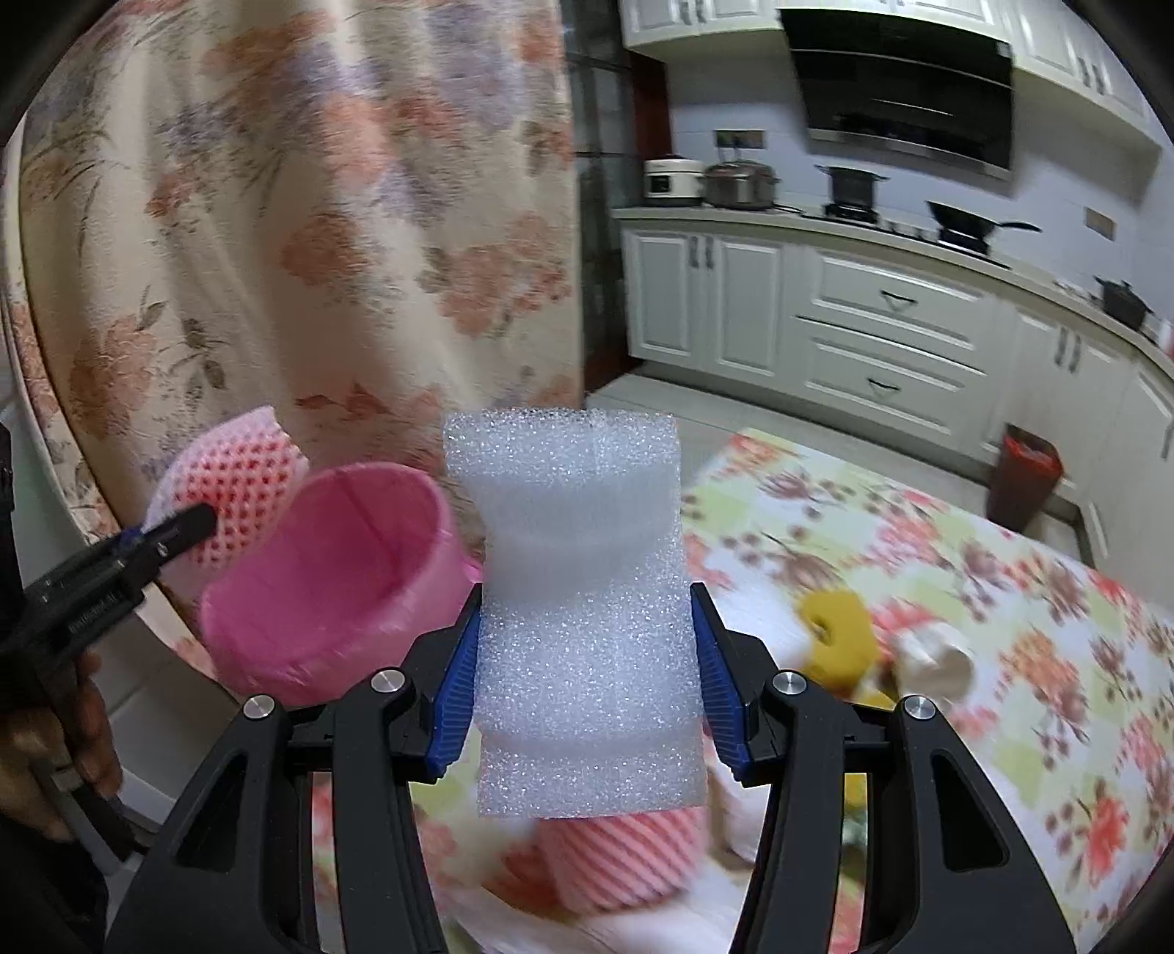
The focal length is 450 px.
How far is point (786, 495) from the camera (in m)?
0.412
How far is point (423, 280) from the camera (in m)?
0.409
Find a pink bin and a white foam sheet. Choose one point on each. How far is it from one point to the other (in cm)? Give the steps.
Pink bin: at (365, 564), depth: about 44.5 cm
White foam sheet: at (588, 693), depth: about 9.8 cm
Gap in the image plane: about 24.8 cm
Depth gap = 44.5 - 9.8 = 34.7 cm
Distance = sqrt(gap in the image plane^2 + depth gap^2) = sqrt(24.8^2 + 34.7^2) = 42.7 cm
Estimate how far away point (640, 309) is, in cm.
186.2
